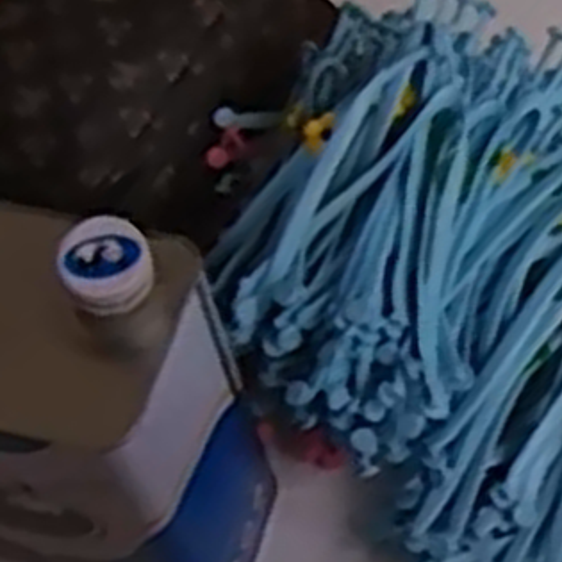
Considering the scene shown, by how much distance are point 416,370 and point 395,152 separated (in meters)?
0.112

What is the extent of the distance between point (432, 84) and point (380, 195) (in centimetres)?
6.3

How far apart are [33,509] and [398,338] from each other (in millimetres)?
196

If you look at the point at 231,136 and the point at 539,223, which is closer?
the point at 539,223

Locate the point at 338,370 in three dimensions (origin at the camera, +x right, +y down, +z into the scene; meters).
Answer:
(0.029, 0.045, 0.706)

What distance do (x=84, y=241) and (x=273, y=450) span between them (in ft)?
0.836

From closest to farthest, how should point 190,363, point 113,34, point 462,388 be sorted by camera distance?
point 190,363, point 462,388, point 113,34

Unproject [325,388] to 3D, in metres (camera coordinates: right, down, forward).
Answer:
(0.023, 0.054, 0.708)

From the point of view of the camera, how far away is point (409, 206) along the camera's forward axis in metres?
0.706

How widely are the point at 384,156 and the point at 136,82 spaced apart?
0.542 ft

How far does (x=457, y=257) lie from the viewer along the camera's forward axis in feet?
2.393

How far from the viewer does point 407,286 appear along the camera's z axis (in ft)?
2.302

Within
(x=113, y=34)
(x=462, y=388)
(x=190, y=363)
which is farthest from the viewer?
(x=113, y=34)

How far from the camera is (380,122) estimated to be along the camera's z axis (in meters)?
0.708

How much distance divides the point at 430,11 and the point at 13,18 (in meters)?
0.244

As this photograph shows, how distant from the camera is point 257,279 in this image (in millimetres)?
703

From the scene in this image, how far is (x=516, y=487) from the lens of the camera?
0.711 meters

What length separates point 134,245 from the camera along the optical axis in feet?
1.869

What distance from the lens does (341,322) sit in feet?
2.256

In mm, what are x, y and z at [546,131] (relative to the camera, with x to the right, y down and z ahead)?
(145, -81, 736)

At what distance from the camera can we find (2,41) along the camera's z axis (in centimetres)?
78.0

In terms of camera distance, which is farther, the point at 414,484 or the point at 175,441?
the point at 414,484

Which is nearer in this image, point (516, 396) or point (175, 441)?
point (175, 441)
